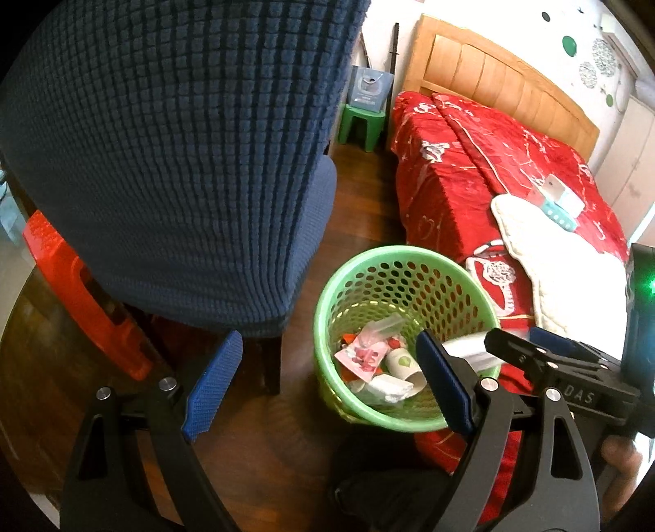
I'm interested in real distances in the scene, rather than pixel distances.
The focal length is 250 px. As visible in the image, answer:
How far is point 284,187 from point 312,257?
0.815 ft

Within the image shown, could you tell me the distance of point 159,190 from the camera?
0.127 m

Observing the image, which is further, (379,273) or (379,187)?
(379,187)

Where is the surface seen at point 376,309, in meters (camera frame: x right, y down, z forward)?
(0.090, 0.089, 0.479)

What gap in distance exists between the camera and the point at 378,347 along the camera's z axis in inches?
18.22

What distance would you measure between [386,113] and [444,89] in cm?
43.6

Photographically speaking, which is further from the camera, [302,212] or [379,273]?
[379,273]

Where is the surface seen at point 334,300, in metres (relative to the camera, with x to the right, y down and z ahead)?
(0.007, 0.048, 0.331)

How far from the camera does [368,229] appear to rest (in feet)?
3.518

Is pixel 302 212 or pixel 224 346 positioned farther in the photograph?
pixel 302 212

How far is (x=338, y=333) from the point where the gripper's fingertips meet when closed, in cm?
36.9

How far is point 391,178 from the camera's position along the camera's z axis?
4.487ft

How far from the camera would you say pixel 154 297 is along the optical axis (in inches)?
10.19

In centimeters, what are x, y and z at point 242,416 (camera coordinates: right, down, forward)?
(-22.7, 39.5, 54.1)

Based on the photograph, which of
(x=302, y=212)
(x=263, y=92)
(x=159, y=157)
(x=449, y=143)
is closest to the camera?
(x=263, y=92)

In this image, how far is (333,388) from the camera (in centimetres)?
24.7

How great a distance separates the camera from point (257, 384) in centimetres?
60.4

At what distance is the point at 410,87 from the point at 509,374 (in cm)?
163.5

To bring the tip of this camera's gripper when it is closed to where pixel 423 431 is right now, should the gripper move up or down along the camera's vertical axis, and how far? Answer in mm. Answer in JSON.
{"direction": "down", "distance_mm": 149}

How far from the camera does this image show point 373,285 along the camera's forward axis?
413 millimetres

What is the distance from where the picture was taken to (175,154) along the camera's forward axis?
0.348 feet

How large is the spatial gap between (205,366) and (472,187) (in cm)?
67.0

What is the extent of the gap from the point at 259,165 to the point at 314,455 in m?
0.658

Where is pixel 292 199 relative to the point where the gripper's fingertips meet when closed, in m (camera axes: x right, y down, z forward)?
(-0.022, -0.073, 0.014)

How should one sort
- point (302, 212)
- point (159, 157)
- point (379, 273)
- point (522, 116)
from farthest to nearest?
point (522, 116) → point (379, 273) → point (302, 212) → point (159, 157)

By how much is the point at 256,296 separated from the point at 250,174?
15.6 cm

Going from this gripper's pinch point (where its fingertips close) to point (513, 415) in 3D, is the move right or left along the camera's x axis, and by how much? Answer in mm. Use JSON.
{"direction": "right", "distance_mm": 60}
